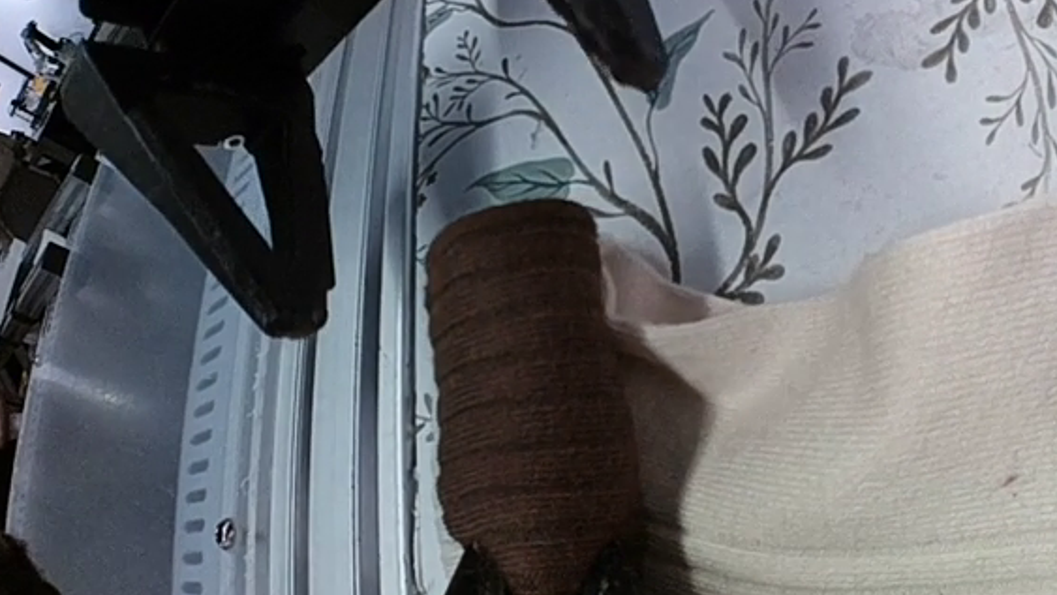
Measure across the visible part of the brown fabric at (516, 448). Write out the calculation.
Real size ≈ 3.0 cm
Edge pixels: (439, 453), (634, 441)
Size in pixels = √((634 - 439)² + (453 - 441)²) = 195 px
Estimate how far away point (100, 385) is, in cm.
30.6
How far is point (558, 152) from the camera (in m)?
0.154
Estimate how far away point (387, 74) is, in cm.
22.4
